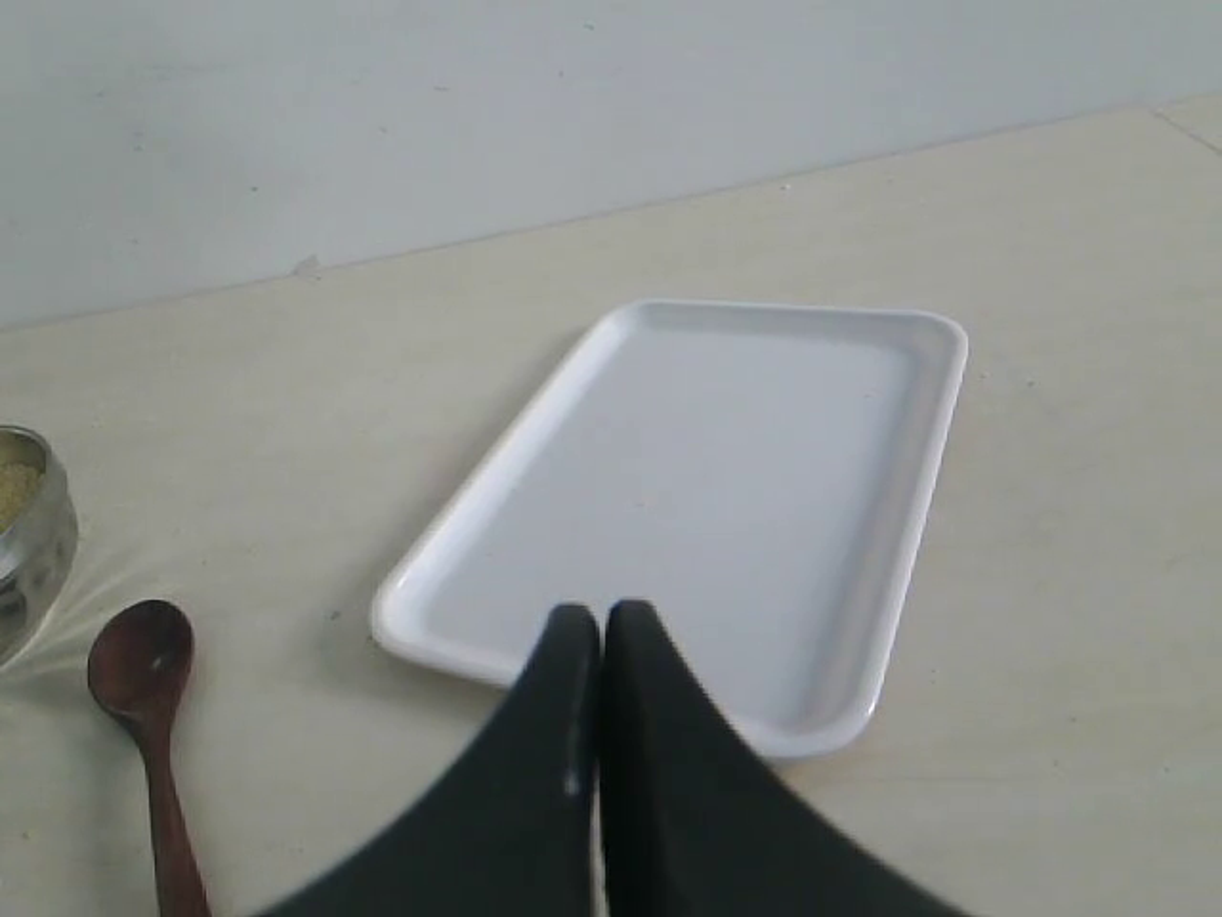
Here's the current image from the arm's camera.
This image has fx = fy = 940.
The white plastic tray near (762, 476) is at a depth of 41.0 centimetres.
